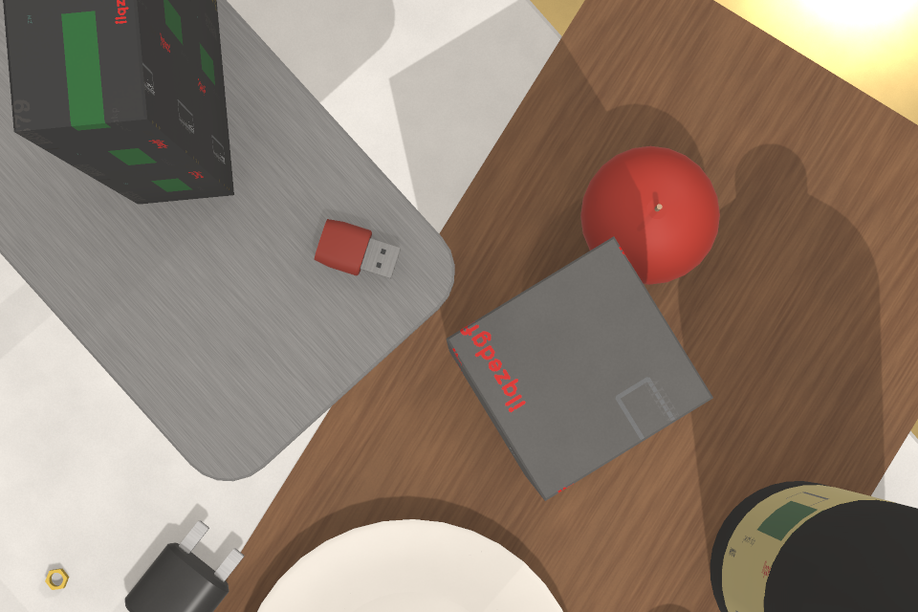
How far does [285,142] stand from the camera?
0.666m

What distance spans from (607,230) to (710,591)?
0.190 meters

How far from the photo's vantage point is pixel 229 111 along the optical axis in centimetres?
66.6

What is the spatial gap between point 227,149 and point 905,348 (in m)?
0.391

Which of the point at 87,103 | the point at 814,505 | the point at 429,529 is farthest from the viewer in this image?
the point at 429,529

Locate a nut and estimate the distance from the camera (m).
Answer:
[50,581], 0.874 m

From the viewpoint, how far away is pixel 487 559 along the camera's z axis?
0.861m

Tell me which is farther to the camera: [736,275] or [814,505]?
[736,275]

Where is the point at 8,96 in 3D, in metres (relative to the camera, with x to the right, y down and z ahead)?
(-0.170, -0.079, 0.667)

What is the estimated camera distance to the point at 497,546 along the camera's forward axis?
85.9cm

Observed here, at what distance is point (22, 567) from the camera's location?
878mm

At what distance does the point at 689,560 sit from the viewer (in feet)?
2.878

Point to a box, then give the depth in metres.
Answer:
(578, 369), 0.672 metres

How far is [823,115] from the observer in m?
0.888

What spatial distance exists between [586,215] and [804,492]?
0.165 meters

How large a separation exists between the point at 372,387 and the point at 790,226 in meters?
0.224

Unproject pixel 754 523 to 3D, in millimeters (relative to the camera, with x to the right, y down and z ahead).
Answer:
(135, 99, 805)

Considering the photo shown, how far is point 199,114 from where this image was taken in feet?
1.925

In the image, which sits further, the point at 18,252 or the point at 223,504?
the point at 223,504
